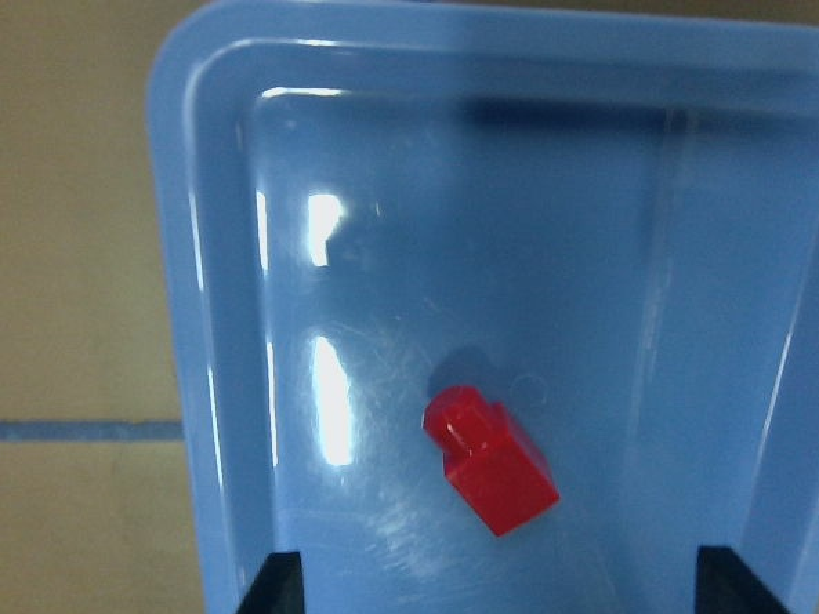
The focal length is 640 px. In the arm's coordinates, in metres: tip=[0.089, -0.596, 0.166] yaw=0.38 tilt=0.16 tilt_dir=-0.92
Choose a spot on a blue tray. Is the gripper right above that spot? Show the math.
Blue tray: at (602, 220)
Going straight down, the gripper lands at: (470, 428)
Offset right in the picture: about 0.054 m
Offset up in the picture: about 0.074 m
Picture right, in the arm's axes = (cos(yaw), sin(yaw)) = (cos(0.38), sin(0.38)) = (0.929, 0.371)
Picture up, in the arm's axes = (-sin(yaw), cos(yaw)) = (-0.371, 0.929)
Move = offset right * picture right + offset up * picture up = 0.054 * (0.929, 0.371) + 0.074 * (-0.371, 0.929) = (0.023, 0.089) m
Target = tip + move = (0.089, -0.596) + (0.023, 0.089) = (0.112, -0.507) m
Length of the move = sqrt(0.023^2 + 0.089^2) = 0.092 m
Lined up (within 0.02 m)? 0.092 >= 0.02, so no
